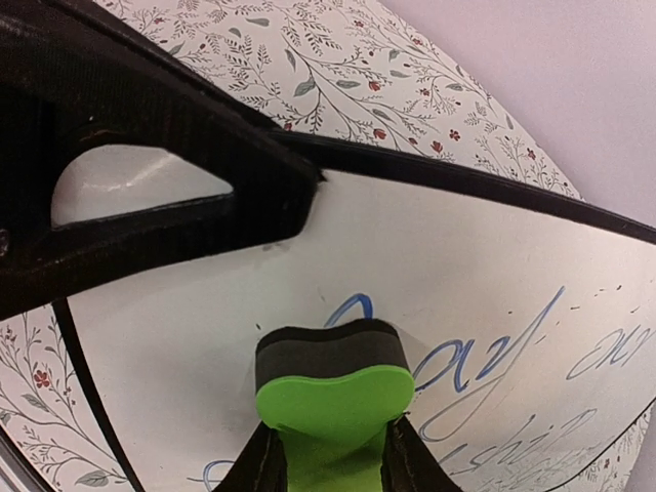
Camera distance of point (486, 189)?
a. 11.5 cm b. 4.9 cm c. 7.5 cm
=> c.
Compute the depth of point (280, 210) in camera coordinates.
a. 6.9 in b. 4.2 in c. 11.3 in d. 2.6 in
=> d.
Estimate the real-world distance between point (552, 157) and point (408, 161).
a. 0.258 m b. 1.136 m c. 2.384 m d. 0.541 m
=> d.
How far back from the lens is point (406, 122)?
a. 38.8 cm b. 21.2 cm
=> a.
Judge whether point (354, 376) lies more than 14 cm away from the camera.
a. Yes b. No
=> b.
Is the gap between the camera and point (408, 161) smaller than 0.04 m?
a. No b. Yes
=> a.
